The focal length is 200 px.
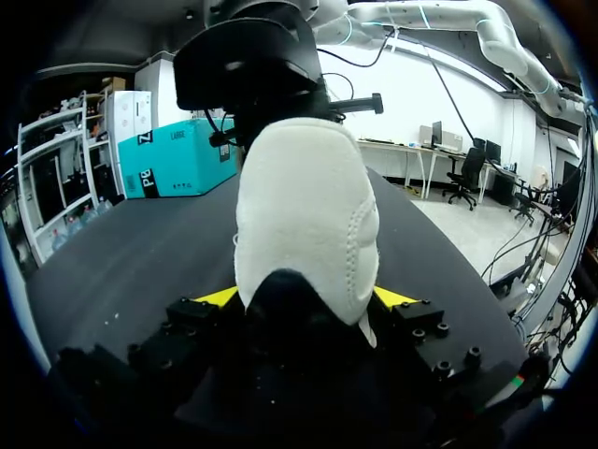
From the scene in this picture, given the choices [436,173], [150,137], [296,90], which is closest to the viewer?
[296,90]

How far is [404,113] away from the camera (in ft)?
8.50

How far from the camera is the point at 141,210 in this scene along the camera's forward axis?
0.992 feet

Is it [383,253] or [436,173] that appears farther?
[436,173]

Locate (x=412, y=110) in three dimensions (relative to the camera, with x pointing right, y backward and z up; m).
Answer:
(1.807, -2.539, 1.807)

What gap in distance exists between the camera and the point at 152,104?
215.9 cm

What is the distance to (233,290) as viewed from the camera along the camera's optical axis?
3.65 inches

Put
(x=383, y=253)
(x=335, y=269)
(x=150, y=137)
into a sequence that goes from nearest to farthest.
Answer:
(x=335, y=269) → (x=383, y=253) → (x=150, y=137)

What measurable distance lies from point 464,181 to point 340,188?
10.488ft

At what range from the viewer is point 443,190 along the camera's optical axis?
2873mm

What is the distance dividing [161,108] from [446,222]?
4.54m

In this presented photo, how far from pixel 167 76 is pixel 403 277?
4.14 meters

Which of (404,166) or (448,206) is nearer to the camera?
(448,206)

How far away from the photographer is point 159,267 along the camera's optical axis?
16.3 cm

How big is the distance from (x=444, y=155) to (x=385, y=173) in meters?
1.13

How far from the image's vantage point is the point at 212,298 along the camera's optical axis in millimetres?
81

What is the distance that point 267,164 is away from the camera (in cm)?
7.3

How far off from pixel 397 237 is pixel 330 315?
18.9 centimetres

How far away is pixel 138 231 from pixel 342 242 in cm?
31.7

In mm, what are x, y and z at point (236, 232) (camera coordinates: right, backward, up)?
(-82, -234, -16)

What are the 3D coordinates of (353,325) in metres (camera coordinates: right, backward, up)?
(0.021, -0.072, -0.044)

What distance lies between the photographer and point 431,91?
7.577ft

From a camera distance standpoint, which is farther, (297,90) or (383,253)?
(383,253)
